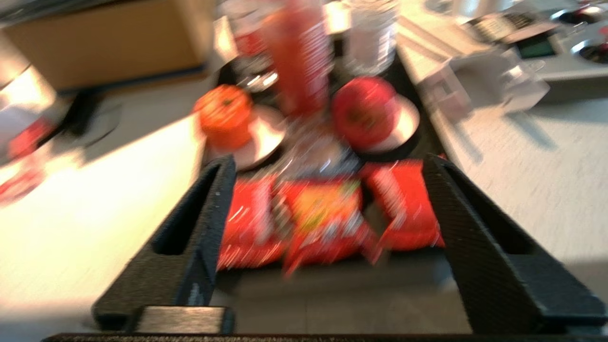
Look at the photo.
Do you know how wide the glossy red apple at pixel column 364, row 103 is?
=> That'd be about 7.1 centimeters.
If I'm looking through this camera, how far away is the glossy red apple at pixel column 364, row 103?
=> Depth: 33.6 centimeters.
